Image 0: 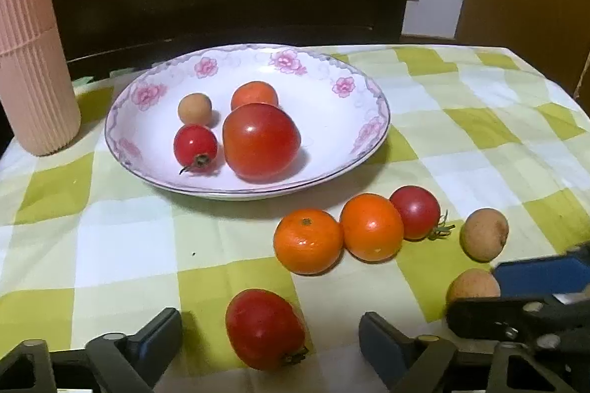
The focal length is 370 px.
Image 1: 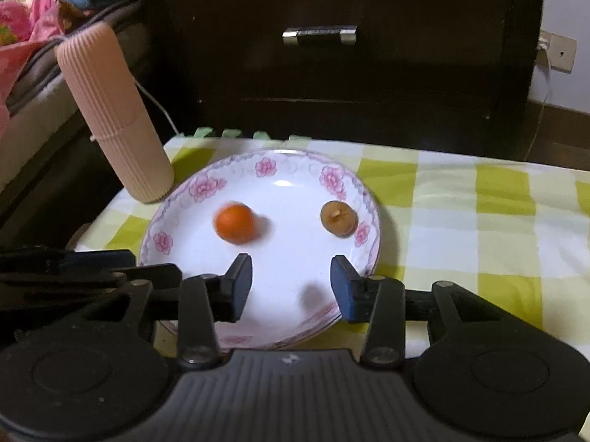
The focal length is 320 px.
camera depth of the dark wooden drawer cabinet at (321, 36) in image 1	0.339 m
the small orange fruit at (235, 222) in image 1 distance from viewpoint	0.235 m
